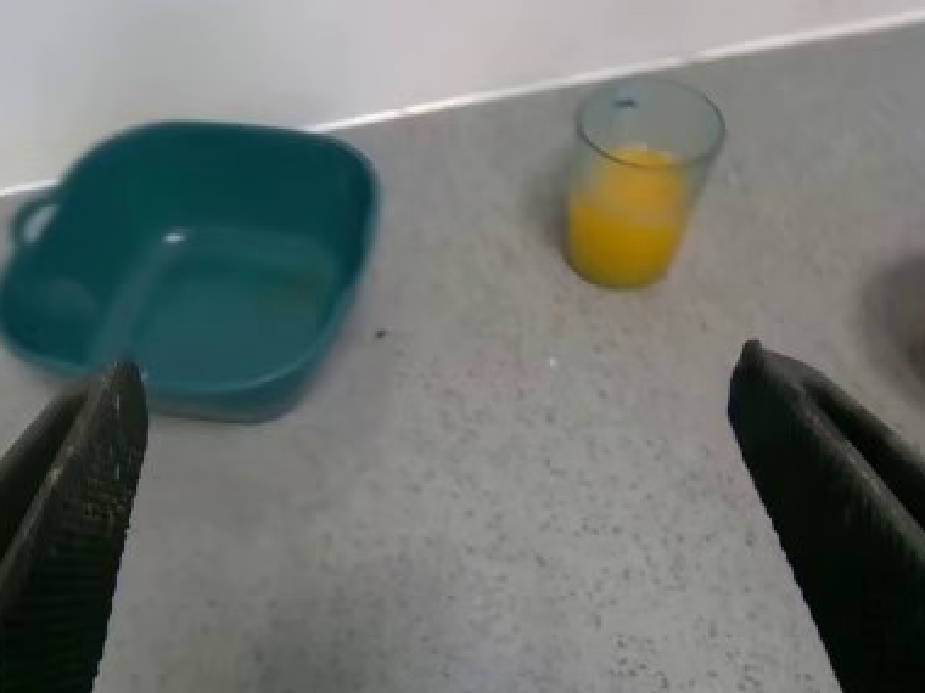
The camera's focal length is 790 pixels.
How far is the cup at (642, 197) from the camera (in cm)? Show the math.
Real span ≈ 12.8 cm
Edge pixels: (632, 286), (656, 79)
Apparent span = √((656 - 632)² + (286 - 79)²) = 208 px
Distance from the camera = focal length · real span / apparent span = 790 · 12.8 / 208 = 48.6 cm
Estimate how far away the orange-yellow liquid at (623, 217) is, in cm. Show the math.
Real span ≈ 7.1 cm
Edge pixels: (568, 217), (687, 217)
Apparent span = 687 - 568 = 119 px
Distance from the camera = focal length · real span / apparent span = 790 · 7.1 / 119 = 47.1 cm
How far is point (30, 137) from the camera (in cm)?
60.6
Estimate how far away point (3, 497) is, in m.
0.088
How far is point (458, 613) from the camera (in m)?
0.413
